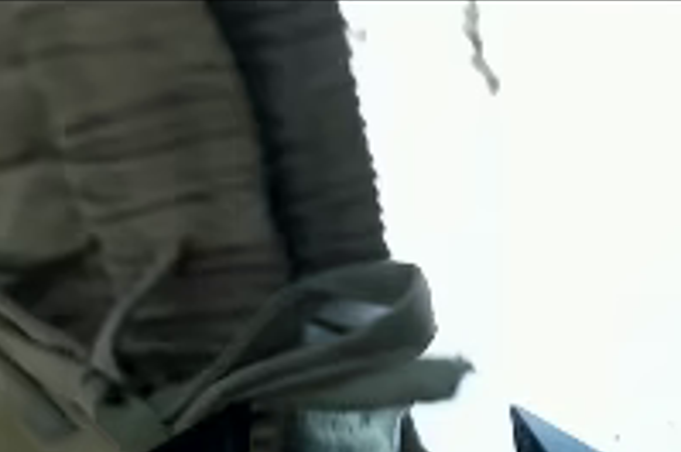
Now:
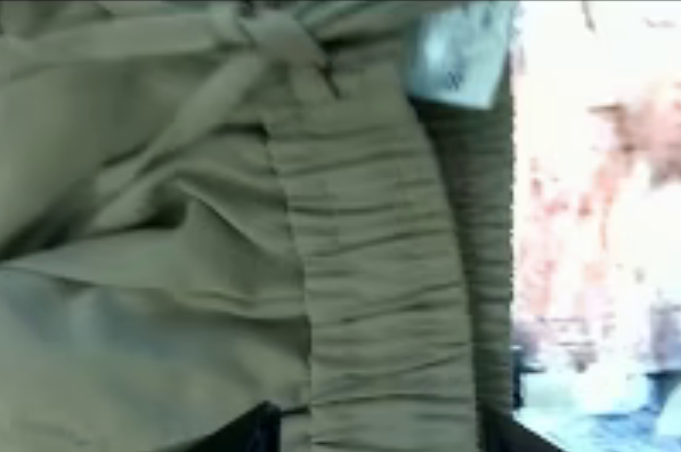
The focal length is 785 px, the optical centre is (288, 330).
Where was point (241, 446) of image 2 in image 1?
on the gripper
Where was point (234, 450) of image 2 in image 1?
on the gripper
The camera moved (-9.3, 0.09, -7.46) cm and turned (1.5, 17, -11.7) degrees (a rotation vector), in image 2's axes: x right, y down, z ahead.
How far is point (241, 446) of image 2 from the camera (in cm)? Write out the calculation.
Same point in image 1: it moves with the camera, so can't triangulate
Estimated depth ≈ 14.2 cm
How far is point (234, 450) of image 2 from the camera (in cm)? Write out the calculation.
Same point in image 1: it moves with the camera, so can't triangulate
Estimated depth ≈ 14.0 cm
